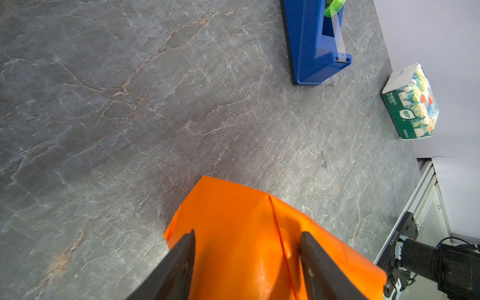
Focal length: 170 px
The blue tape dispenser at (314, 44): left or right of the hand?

Easy: right.

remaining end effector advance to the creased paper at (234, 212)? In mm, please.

Close to 9 mm.

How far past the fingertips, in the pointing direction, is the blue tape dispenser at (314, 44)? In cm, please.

Approximately 20.8 cm.

